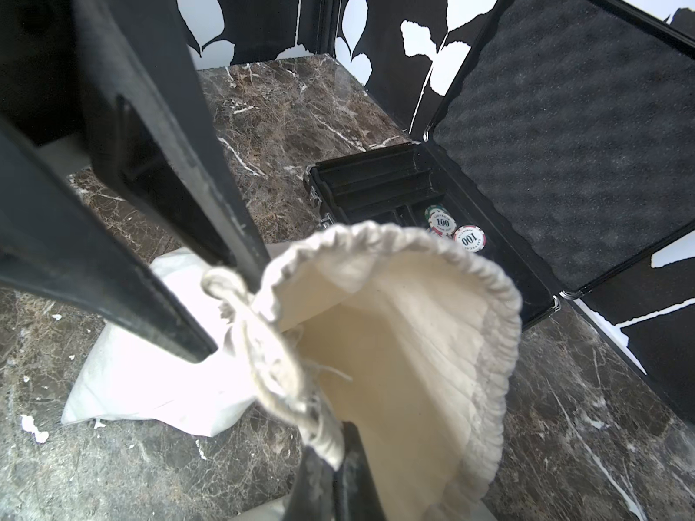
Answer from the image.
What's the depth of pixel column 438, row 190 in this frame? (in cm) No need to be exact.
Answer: About 45 centimeters.
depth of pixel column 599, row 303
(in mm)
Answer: The camera is 419 millimeters from pixel column 599, row 303.
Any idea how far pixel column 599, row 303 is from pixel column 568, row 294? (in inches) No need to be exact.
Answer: About 4 inches.
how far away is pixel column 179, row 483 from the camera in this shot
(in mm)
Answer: It's roughly 222 millimeters from the lens.
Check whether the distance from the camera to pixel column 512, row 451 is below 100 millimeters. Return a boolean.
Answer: False
